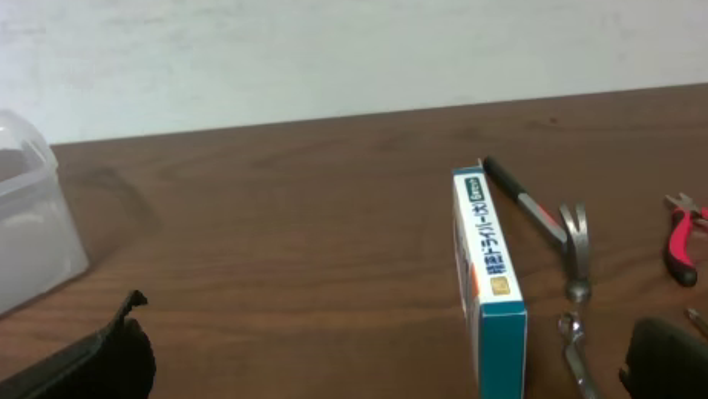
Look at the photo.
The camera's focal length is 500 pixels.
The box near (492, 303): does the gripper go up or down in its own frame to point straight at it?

You'd move down.

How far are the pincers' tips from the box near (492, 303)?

Something like 14.2 cm.

